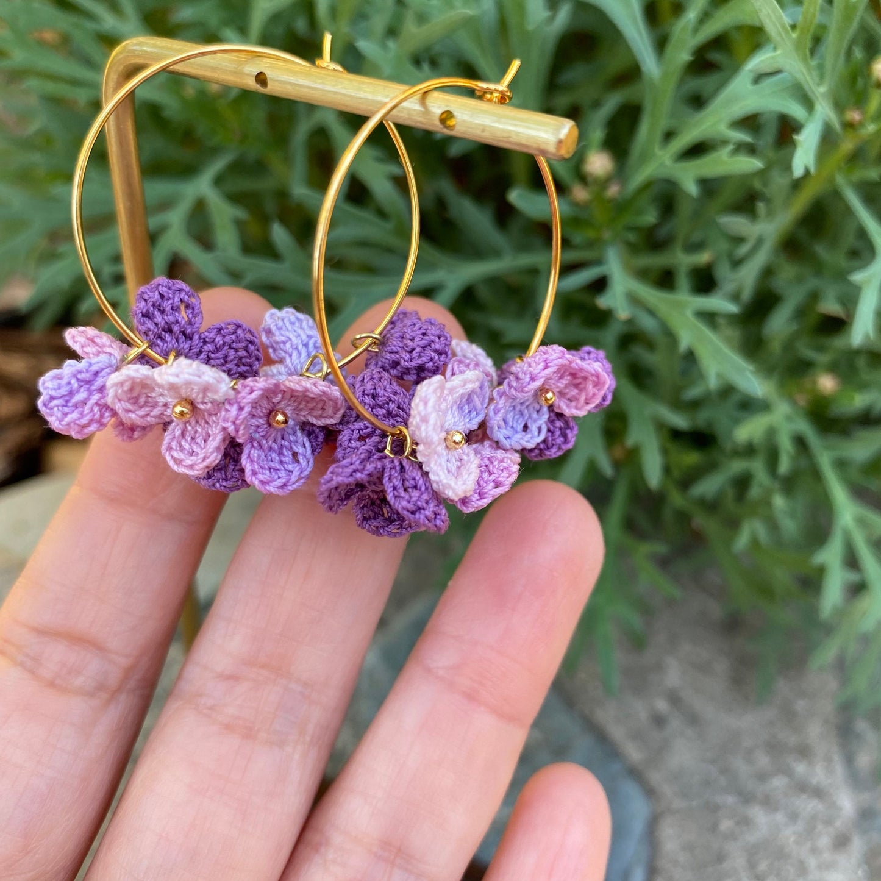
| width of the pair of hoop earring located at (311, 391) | 6.5 cm |
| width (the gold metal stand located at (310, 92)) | 6.8 cm |
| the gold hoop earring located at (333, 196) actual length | 4.3 cm |
